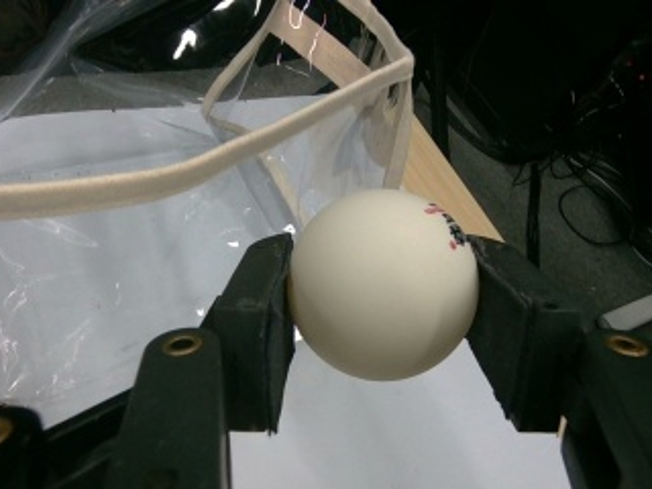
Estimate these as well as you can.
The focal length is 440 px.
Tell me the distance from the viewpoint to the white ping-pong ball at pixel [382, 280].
It's 8.0 cm away.

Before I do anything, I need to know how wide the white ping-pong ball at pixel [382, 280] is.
About 3.6 cm across.

